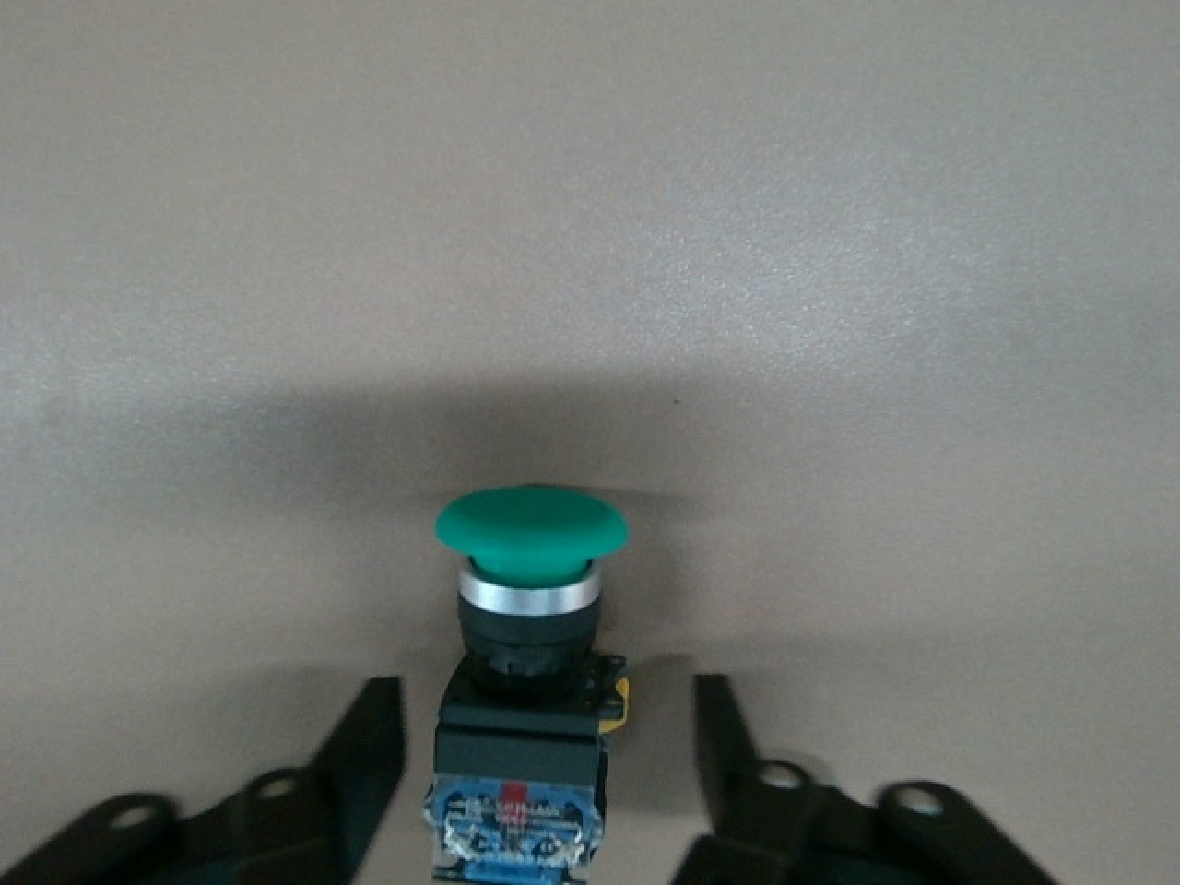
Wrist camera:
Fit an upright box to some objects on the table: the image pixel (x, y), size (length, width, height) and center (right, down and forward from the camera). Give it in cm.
1. green push button switch: [520, 537], [3.7, 1.7, 2.2], [-1.1, 1.9, 15.0] cm

